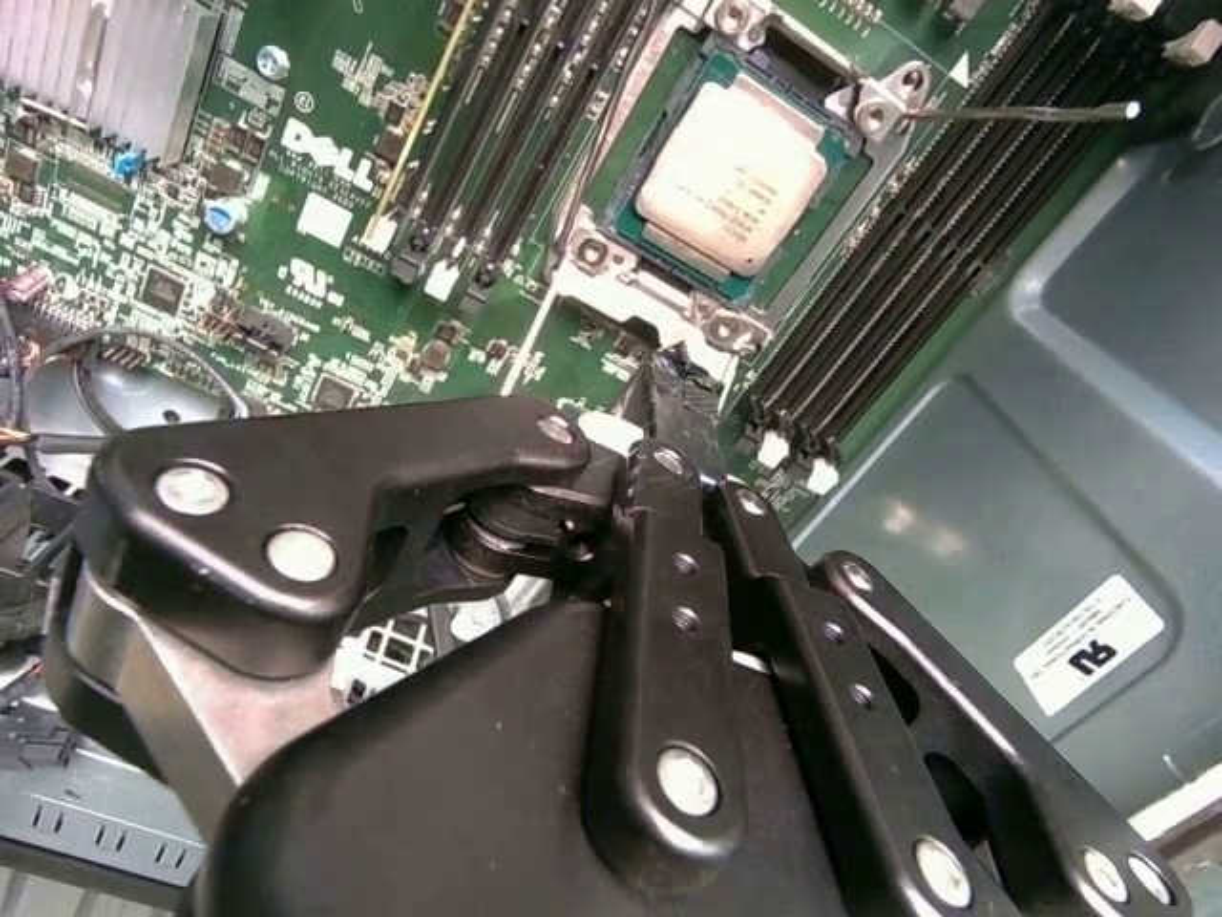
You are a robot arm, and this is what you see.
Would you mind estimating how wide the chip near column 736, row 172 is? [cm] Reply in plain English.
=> To fit around the chip near column 736, row 172, the fingers should spread 4.2cm.
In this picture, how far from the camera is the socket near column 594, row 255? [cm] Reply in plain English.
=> The socket near column 594, row 255 appears at a camera distance of 22.0cm.
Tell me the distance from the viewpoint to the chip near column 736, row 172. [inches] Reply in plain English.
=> Seen from the camera, the chip near column 736, row 172 lies at a depth of 8.1in.
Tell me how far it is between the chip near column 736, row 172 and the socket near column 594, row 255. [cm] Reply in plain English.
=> The distance separating the chip near column 736, row 172 and the socket near column 594, row 255 is roughly 4.5cm.
